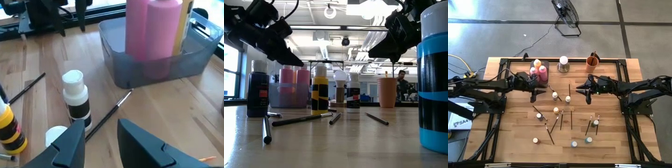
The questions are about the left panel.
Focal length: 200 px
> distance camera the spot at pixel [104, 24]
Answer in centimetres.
41.1 cm.
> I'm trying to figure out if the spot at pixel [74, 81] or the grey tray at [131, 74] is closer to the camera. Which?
The spot at pixel [74, 81].
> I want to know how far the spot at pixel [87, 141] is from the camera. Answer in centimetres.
28.7 cm.
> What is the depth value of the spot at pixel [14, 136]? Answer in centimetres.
25.1 cm.
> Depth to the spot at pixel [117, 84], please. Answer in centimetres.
37.3 cm.
